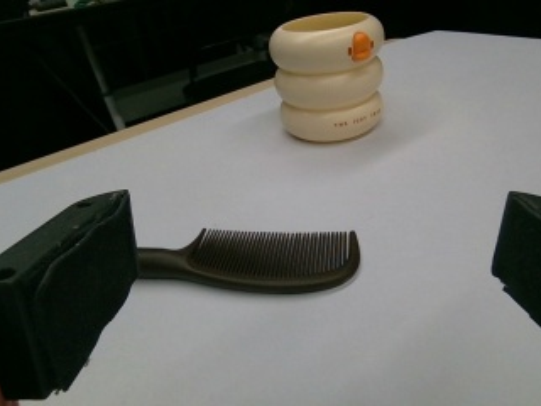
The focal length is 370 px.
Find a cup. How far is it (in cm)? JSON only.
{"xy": [328, 73], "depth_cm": 31.0}
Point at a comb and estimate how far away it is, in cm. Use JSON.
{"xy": [269, 257], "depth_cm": 22.7}
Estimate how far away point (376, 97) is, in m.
0.344
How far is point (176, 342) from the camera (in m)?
0.190
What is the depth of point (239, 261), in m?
0.228
